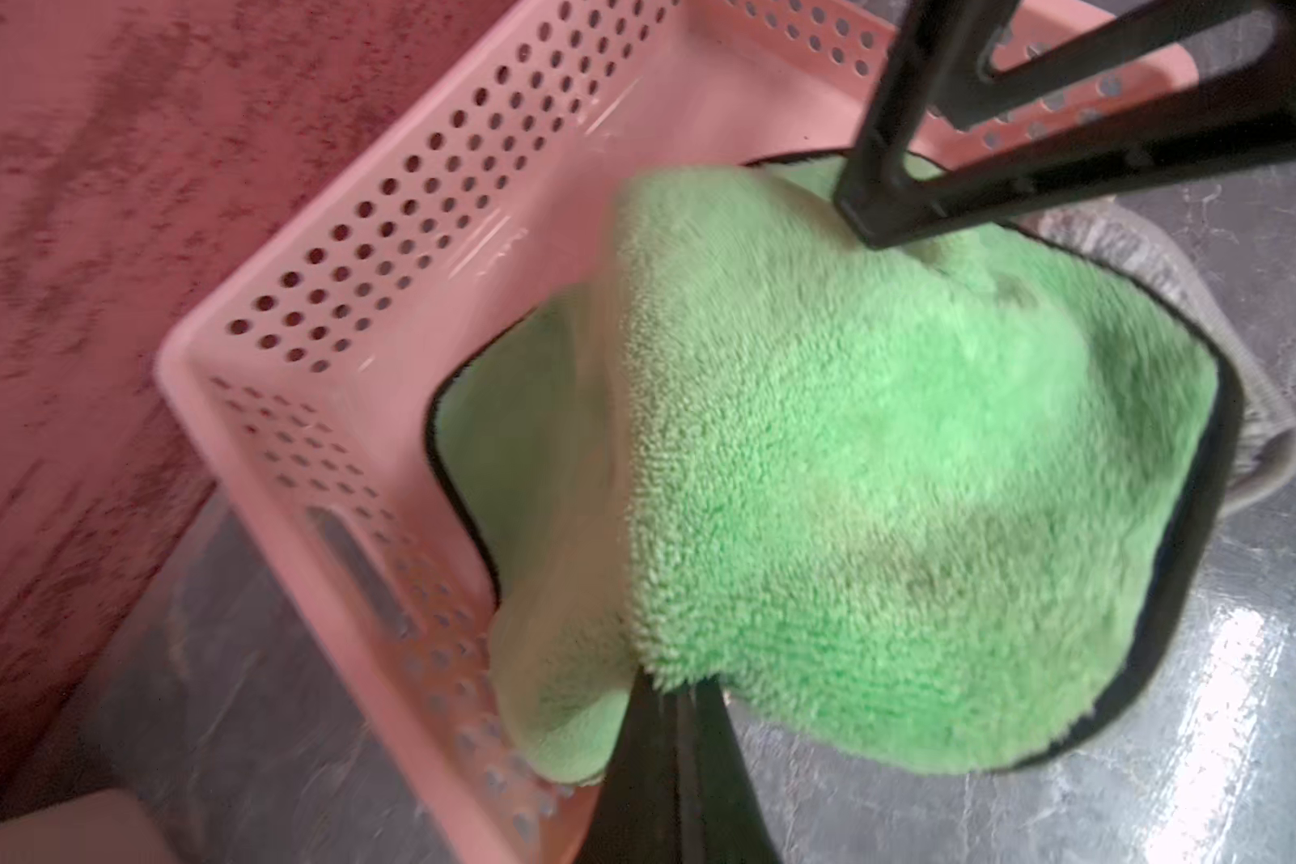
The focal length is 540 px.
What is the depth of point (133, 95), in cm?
22.7
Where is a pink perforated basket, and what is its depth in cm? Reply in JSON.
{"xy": [678, 49], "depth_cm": 33.6}
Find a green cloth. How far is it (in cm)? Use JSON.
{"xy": [819, 471], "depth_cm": 10.7}
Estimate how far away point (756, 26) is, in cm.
32.2
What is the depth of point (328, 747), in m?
0.25
